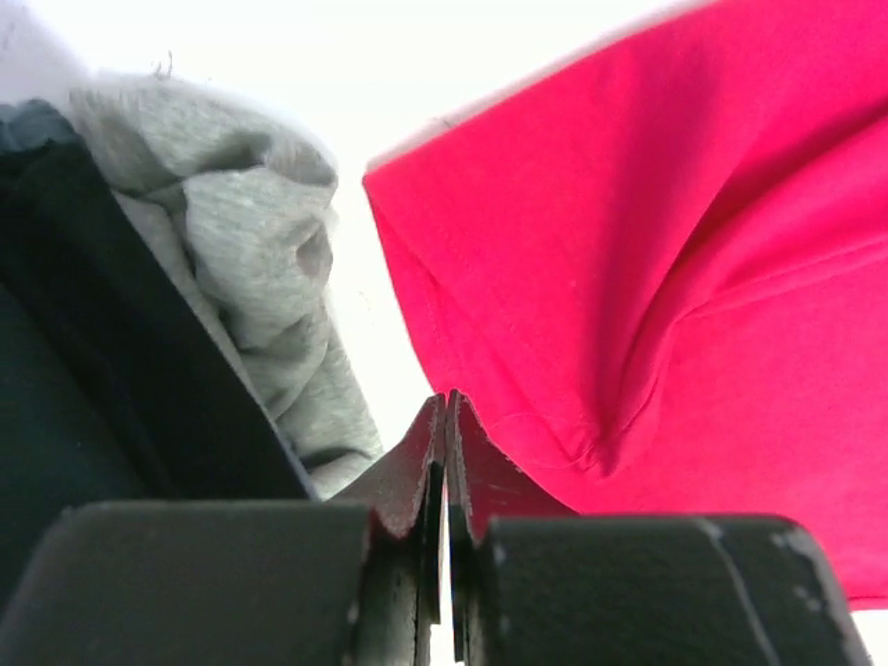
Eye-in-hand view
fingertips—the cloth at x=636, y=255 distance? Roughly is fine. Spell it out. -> Nine centimetres
